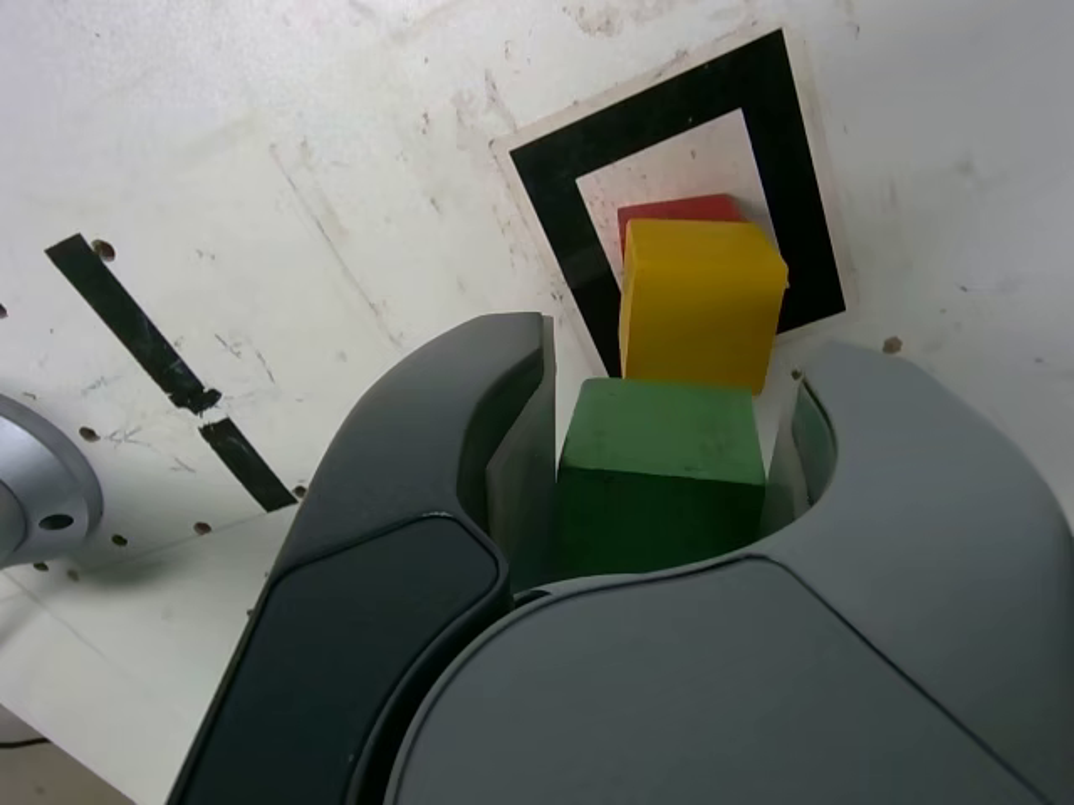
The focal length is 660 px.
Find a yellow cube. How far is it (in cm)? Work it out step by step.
Position in the image: (702, 304)
Edges: (623, 299), (777, 310)
Span in the image = √((777 − 623)² + (310 − 299)²) = 154 px
True span ≈ 4.2 cm
Distance = focal length × true span ÷ span in the image = 660 × 4.2 ÷ 154 = 18.0 cm
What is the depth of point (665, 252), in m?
0.186
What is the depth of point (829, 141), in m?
0.228
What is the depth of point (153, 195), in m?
0.254
